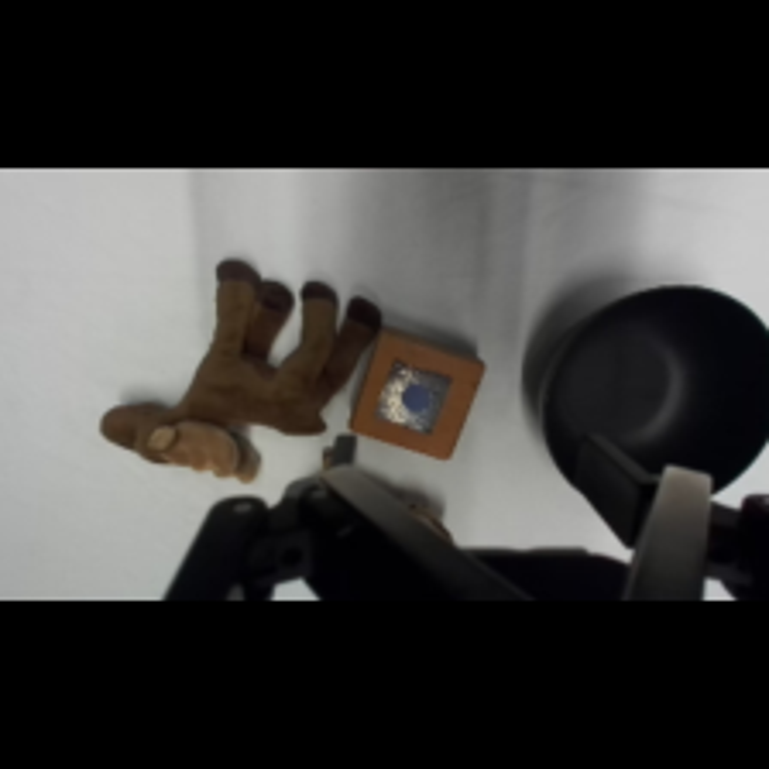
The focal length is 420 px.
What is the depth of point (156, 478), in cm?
40.0
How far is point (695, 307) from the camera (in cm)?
32.5
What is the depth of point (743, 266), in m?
0.359
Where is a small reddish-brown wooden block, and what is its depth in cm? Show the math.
Location: (461, 375)
Opposite edges: (369, 379), (470, 413)
Span in the image = √((470 − 369)² + (413 − 379)²) = 107 px
Real span ≈ 8.9 cm
Depth = focal length × real span ÷ span in the image = 420 × 8.9 ÷ 107 = 34.9 cm
